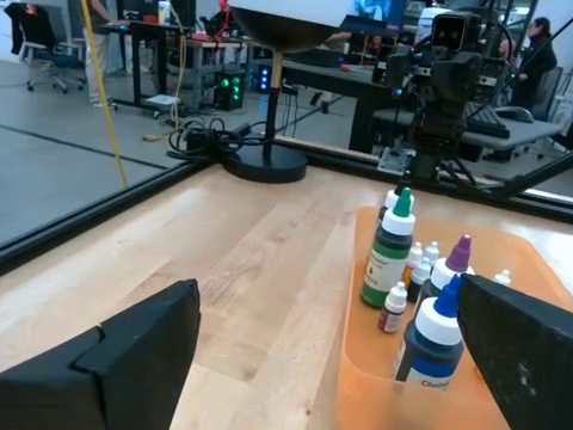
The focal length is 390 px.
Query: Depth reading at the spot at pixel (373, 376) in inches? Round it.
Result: 9 inches
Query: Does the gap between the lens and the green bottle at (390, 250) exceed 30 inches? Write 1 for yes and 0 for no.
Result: 0
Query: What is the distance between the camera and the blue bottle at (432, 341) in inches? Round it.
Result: 9 inches
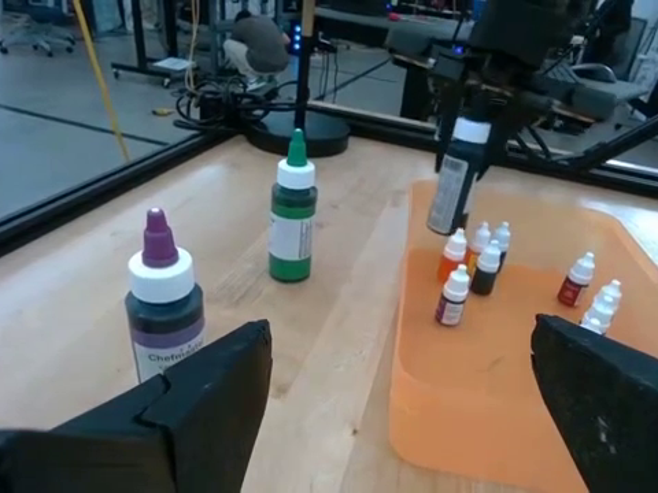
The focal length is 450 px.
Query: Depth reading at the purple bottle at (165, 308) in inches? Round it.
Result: 8 inches
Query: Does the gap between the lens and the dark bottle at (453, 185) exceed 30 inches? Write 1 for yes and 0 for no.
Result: 0
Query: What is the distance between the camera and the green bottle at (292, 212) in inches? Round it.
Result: 13 inches
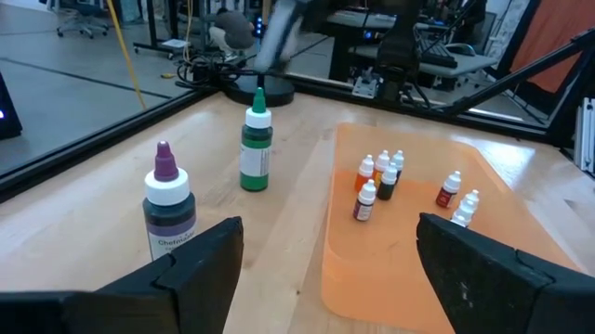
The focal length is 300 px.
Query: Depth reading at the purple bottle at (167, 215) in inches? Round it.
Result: 8 inches
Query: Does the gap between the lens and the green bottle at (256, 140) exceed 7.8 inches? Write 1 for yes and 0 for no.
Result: 1
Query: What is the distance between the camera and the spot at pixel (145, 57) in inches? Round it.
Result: 150 inches
